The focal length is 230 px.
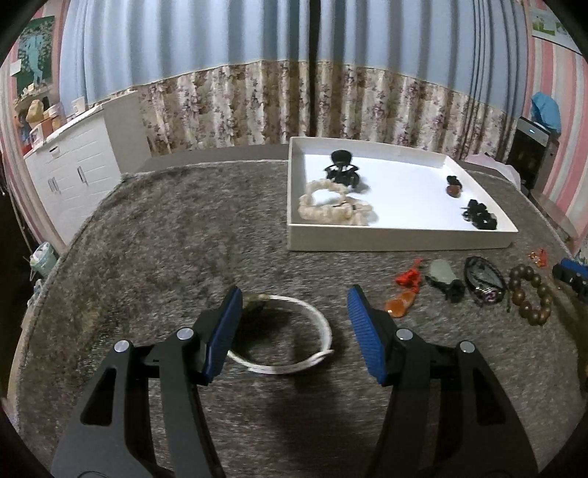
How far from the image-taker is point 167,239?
9.14 inches

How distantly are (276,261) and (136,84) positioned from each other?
163.0cm

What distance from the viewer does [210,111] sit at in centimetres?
126.9

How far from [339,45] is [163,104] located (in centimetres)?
119.0

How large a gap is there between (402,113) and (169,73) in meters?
1.598

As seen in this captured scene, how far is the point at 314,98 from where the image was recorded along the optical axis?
1241 mm

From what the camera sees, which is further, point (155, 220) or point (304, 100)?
point (304, 100)

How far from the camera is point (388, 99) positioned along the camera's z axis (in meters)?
1.216

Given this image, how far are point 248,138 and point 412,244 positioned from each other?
1409 millimetres

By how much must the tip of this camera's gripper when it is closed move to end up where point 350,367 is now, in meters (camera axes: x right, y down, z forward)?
(0.041, 0.060, 0.010)

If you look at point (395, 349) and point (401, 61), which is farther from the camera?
point (401, 61)

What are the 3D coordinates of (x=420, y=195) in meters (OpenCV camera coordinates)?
(0.198, -0.063, 0.314)

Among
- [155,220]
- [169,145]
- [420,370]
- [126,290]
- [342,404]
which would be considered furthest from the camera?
[169,145]

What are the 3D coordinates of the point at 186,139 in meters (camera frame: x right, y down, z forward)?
(-0.762, -0.676, 1.380)

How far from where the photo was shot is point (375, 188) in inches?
12.47

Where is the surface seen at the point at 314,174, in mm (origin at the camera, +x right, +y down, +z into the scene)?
(31, -94, 341)

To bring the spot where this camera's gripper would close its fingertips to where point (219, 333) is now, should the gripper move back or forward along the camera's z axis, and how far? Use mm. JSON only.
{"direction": "back", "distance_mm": 55}

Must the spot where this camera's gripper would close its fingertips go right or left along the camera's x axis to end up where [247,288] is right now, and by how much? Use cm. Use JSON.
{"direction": "left", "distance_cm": 4.0}

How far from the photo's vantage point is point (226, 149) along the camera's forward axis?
44.1cm

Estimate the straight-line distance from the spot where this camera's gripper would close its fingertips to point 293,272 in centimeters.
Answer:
7.5

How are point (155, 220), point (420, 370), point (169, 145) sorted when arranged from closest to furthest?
point (420, 370) < point (155, 220) < point (169, 145)

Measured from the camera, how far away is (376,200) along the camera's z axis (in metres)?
0.294

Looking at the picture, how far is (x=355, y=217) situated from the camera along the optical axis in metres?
0.235

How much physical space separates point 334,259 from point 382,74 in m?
1.442

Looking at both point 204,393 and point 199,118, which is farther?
point 199,118

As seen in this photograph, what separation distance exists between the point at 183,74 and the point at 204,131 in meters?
0.451

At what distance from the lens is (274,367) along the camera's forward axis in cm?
12.6
